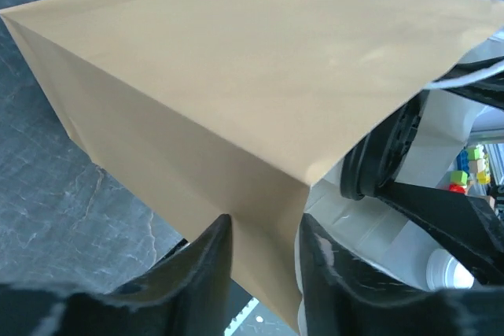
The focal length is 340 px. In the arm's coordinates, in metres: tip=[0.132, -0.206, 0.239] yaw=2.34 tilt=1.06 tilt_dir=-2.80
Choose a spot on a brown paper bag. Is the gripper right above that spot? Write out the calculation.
Brown paper bag: pixel (218, 86)
Where the gripper would land: (126, 202)
Gap right in the image: about -0.023 m, ignoring height (the point only appears right of the landing spot because of the viewpoint)
Gap up in the image: about 0.053 m
Image right, in the arm's axes = (cos(yaw), sin(yaw)) = (cos(2.34), sin(2.34)) = (-0.696, 0.718)
Image up, in the arm's axes = (-sin(yaw), cos(yaw)) = (-0.718, -0.696)
Move = gap right * image right + gap up * image up = -0.023 * (-0.696, 0.718) + 0.053 * (-0.718, -0.696) = (-0.022, -0.053) m
Goal = tip + move = (0.132, -0.206) + (-0.022, -0.053) = (0.110, -0.259) m
Length of the move = sqrt((-0.022)^2 + (-0.053)^2) = 0.057 m
Lined up (within 0.02 m)? 0.057 >= 0.02, so no
